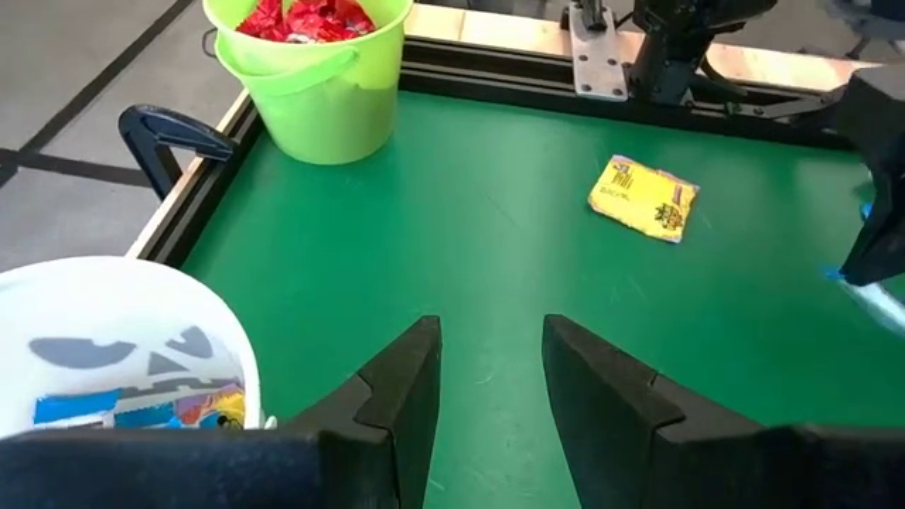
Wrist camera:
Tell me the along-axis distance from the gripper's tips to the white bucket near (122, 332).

around 91 mm

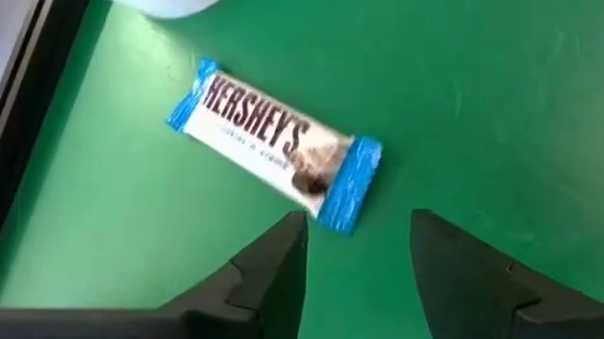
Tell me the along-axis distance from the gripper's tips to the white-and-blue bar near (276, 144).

around 45 mm

